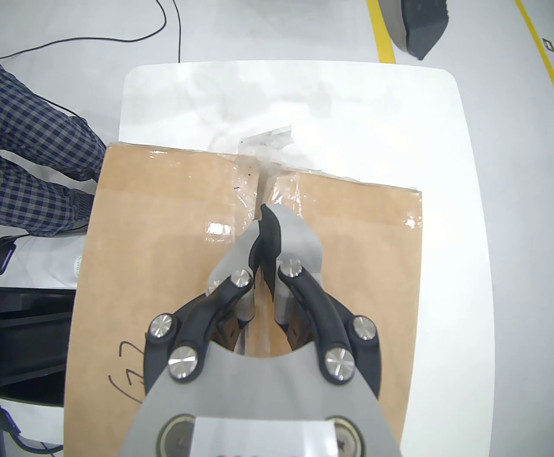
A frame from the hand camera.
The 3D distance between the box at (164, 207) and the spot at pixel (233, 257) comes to 7cm.
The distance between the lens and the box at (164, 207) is 14cm.
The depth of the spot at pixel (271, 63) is 35cm.
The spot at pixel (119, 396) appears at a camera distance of 13cm.
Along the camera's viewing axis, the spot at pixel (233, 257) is 10cm out.
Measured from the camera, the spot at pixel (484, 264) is 31cm away.
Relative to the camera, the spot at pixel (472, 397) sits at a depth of 28cm.
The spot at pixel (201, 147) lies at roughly 33cm from the camera.
